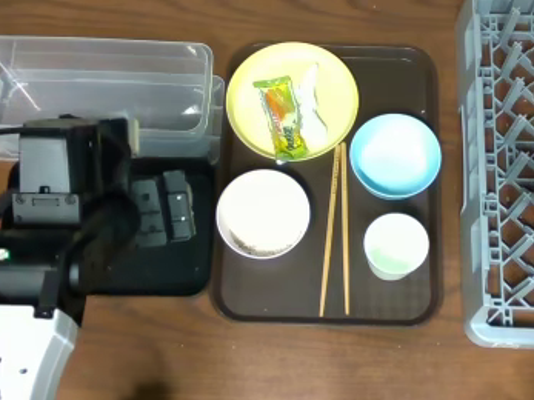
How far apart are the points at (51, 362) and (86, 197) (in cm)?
13.7
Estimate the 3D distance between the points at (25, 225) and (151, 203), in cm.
13.6
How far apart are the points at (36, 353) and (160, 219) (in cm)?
21.2
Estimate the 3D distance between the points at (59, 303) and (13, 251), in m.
0.051
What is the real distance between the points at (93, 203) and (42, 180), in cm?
7.6
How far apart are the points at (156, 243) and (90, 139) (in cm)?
14.2
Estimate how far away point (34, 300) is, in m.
0.471
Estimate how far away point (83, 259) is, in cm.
50.5
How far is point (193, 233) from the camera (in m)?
0.676
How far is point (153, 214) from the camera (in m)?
0.652
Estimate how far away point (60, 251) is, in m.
0.487
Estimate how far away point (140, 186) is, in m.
0.648
